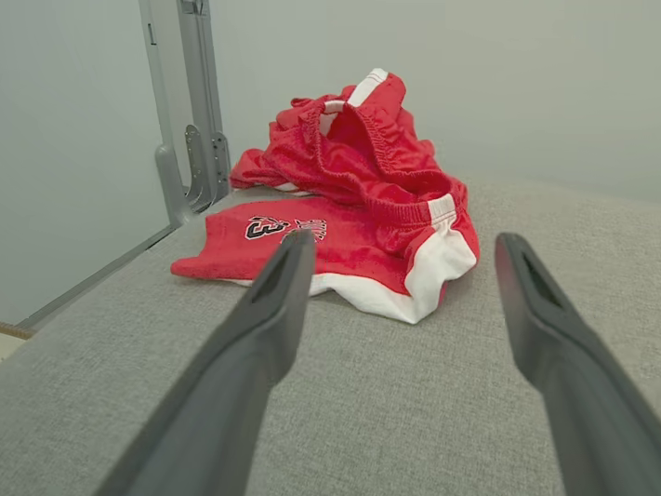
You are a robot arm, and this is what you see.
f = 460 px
Question: Tell me the distance between the camera and pixel (608, 36). Round it. Don't use digits.
Answer: sixty-two centimetres

Question: Depth to pixel (641, 157), please. Round it. Don't use digits.
Answer: sixty-eight centimetres

Question: Estimate the camera's range to pixel (235, 234). Round it. Don't use digits.
Answer: thirty-seven centimetres

Question: Would you say pixel (409, 258) sits under 40 centimetres away from the camera?
Answer: yes

Question: distance camera pixel (322, 279)
Round it. Don't use digits.
Answer: thirty-one centimetres

